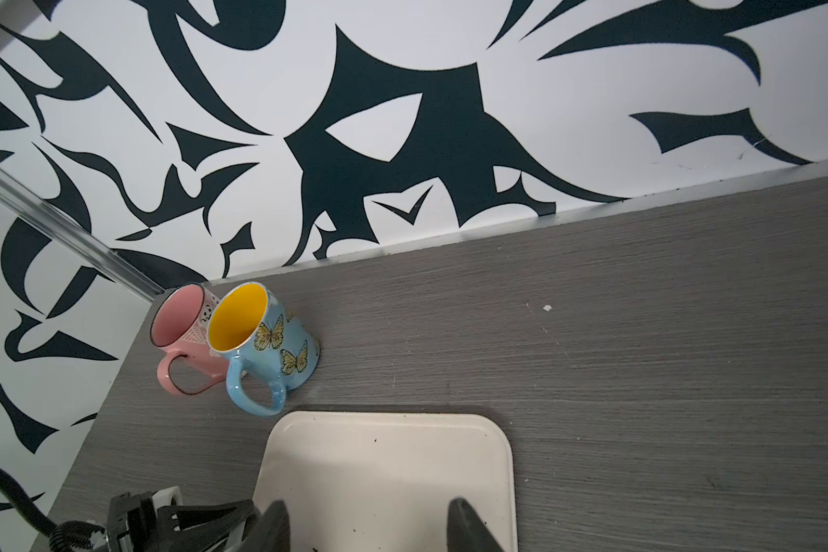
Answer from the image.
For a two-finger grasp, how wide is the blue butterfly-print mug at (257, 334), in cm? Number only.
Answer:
12.7
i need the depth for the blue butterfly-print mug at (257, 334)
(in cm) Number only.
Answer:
36.5
